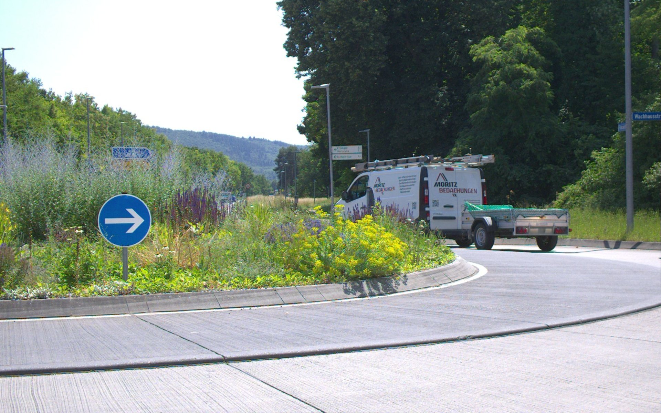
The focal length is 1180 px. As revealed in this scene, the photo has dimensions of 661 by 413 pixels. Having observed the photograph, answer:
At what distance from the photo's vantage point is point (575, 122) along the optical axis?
62.8 m

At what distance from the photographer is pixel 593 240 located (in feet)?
94.5

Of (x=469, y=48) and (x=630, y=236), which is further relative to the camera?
(x=469, y=48)

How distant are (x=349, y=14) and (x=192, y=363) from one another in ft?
162

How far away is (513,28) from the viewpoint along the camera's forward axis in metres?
57.0

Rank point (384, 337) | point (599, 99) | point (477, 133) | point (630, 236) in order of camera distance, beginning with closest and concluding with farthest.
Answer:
point (384, 337)
point (630, 236)
point (477, 133)
point (599, 99)

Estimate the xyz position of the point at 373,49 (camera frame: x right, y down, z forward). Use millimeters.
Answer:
(2187, -7394, 57460)

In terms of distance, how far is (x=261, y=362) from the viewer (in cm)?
921

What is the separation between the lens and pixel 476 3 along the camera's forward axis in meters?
59.5

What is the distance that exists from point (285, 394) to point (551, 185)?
45.7 meters

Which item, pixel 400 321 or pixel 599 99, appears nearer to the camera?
pixel 400 321

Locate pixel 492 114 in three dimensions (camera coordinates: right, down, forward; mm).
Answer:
(7221, -3829, 51778)

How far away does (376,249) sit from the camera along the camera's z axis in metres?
13.9

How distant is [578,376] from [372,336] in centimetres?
227

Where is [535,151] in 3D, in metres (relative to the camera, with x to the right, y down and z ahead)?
(9.15, -2.23, 52.04)

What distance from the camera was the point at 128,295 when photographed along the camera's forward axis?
1242 centimetres

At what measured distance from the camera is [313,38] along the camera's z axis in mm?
60434

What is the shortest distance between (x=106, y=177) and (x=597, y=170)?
37.7 metres

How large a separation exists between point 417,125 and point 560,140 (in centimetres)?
1005

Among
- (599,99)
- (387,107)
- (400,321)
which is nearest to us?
(400,321)

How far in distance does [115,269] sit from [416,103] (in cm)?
4751

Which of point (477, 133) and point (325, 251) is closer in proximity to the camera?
point (325, 251)

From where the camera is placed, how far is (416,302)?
43.5 ft
